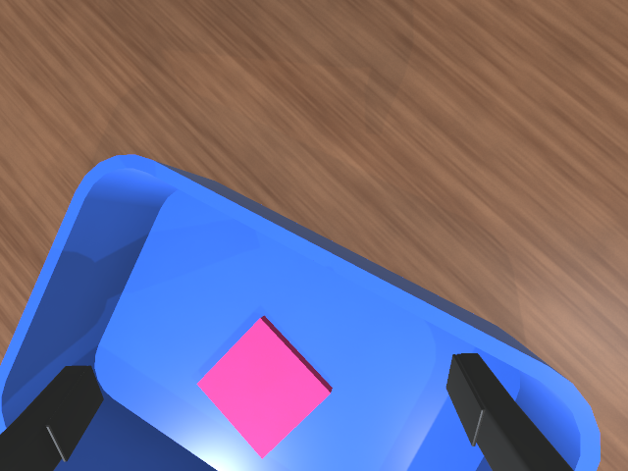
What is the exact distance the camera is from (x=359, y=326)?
226mm

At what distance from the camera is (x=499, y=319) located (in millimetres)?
213

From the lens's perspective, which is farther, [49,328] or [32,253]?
[32,253]

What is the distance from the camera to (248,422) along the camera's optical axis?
0.231 meters

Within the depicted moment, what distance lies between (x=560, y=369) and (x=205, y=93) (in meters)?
0.285

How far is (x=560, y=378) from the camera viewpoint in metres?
0.145

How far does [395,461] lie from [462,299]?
10.9 centimetres

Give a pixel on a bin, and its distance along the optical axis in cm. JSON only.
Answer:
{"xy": [204, 287], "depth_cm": 24.7}

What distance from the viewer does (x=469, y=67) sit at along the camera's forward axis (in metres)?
0.217

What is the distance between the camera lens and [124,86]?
0.263m

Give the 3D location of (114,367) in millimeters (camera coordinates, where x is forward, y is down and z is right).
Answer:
(260, 96, -146)

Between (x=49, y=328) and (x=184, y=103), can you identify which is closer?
(x=49, y=328)

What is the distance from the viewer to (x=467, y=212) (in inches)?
8.52

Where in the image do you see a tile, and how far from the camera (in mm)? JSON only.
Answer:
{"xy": [264, 387], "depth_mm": 229}

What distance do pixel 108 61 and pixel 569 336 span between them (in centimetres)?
36.0

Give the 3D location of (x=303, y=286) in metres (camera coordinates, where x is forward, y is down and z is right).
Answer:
(0.233, 0.033, -0.007)

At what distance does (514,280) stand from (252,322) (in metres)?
0.166

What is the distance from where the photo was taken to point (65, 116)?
0.273m

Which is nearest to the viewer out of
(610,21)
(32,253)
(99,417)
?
(610,21)
